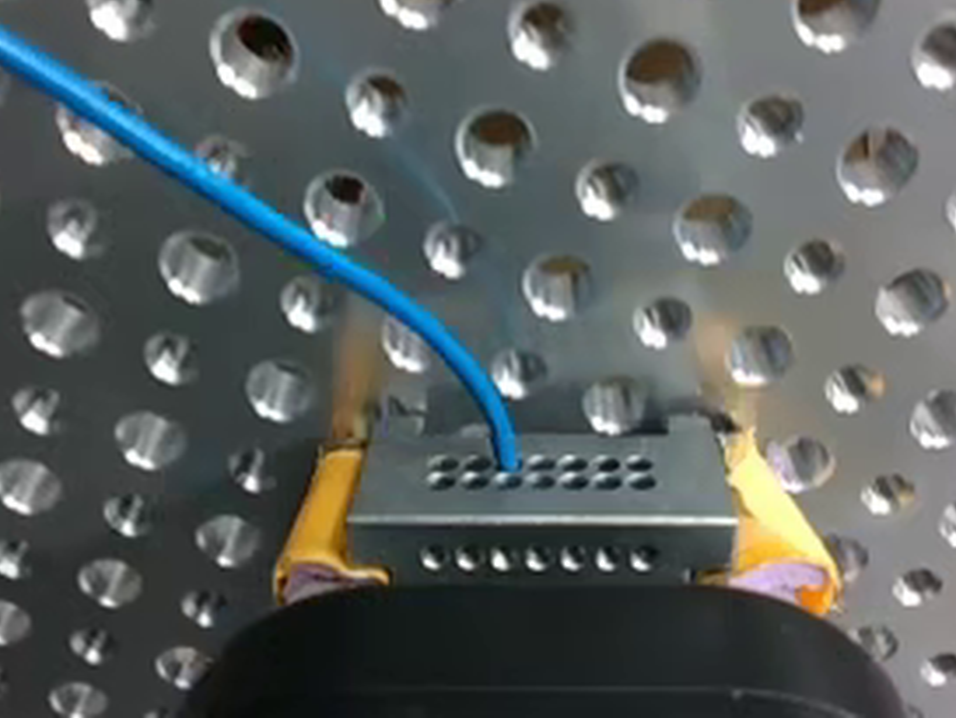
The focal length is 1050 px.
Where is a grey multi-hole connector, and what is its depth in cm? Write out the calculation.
Pixel: (611, 513)
Edges: (355, 503), (729, 499)
Size in pixels = sqrt((729 - 355)**2 + (503 - 499)**2) = 374 px
Physical size ~ 4.1 cm
Depth = focal length * physical size / size in pixels = 1050 * 4.1 / 374 = 11.5 cm
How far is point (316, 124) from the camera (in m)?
0.121
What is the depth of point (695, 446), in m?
0.125
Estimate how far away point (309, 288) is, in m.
0.134
